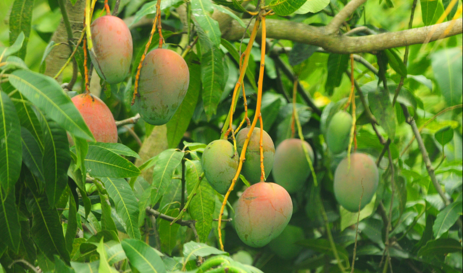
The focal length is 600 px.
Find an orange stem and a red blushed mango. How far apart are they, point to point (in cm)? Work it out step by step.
Orange stem: pixel (256, 111), depth ~ 80.1 cm
Red blushed mango: pixel (162, 86), depth ~ 82.7 cm
Gap in the image plane ~ 13.5 cm
Depth gap = 82.7 - 80.1 = 2.6 cm
Straight-line distance = sqrt(gap in the image plane**2 + depth gap**2) = sqrt(13.5**2 + 2.6**2) = 13.7 cm
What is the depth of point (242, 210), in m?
0.813
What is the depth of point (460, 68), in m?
0.976
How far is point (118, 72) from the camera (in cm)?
78.4
